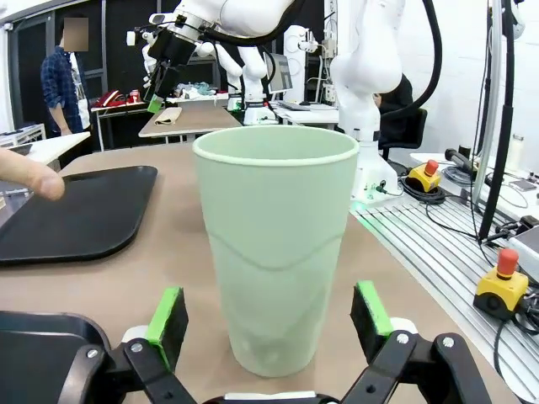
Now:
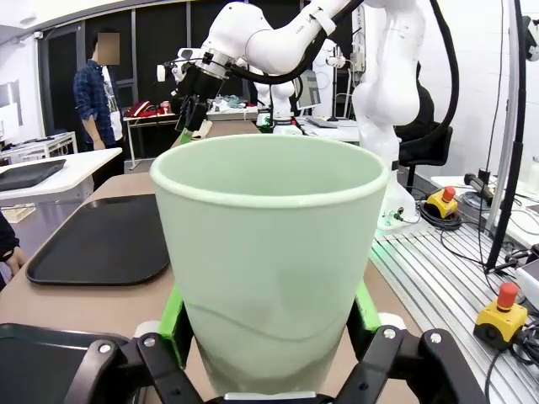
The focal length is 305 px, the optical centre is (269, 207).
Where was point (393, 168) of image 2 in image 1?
[375, 139]
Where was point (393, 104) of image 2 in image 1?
[375, 71]
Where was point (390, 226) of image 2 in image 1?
[372, 200]
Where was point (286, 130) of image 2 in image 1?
[258, 112]
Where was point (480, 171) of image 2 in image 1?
[460, 147]
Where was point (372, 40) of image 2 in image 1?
[344, 27]
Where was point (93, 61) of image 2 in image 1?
[60, 48]
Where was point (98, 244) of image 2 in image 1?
[61, 219]
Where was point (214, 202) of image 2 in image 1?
moved
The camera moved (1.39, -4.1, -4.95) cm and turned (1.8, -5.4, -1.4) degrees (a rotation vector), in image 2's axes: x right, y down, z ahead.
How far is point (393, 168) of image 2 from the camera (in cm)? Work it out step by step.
In image 1: (375, 139)
Lens distortion: too large to triangulate
Depth ~ 76.9 cm
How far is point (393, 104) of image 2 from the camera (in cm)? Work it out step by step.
In image 1: (375, 71)
Lens distortion: too large to triangulate
Depth ~ 65.5 cm
